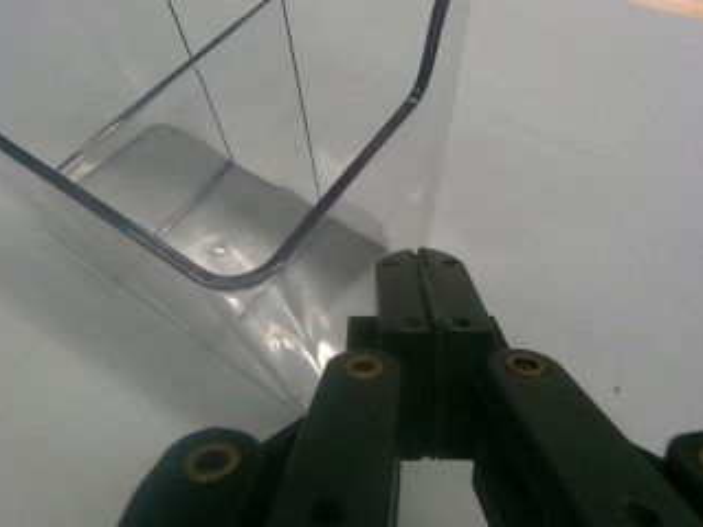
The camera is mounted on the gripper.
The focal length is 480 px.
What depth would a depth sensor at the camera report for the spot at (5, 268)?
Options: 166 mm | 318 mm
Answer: 166 mm
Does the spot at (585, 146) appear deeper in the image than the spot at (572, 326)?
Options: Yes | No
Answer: Yes
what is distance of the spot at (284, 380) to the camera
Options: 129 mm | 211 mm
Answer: 129 mm
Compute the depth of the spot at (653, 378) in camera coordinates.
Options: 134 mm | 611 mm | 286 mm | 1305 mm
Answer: 134 mm
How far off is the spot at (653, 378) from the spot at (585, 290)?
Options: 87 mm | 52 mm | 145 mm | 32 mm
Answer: 32 mm
